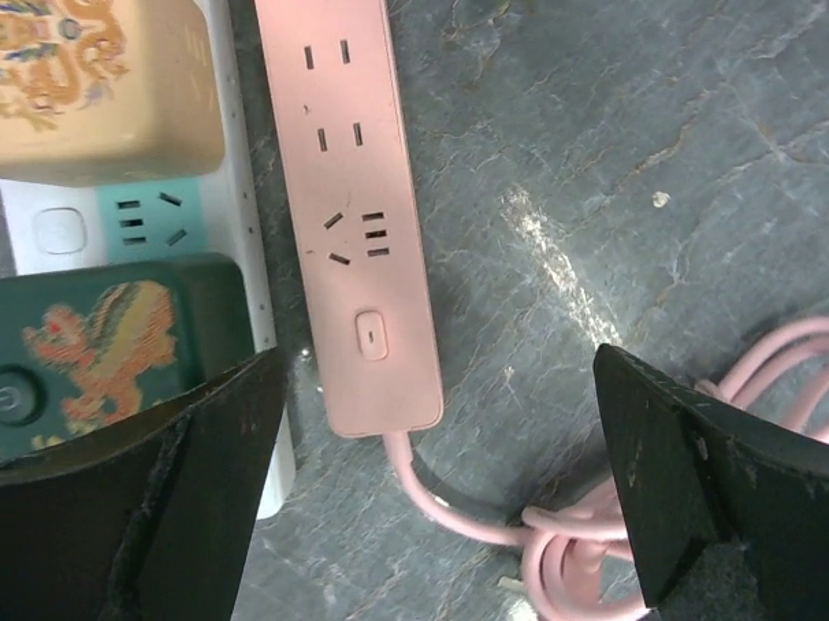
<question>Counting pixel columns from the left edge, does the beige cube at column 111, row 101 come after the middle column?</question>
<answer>no</answer>
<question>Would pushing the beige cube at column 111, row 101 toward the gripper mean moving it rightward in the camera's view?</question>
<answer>yes</answer>
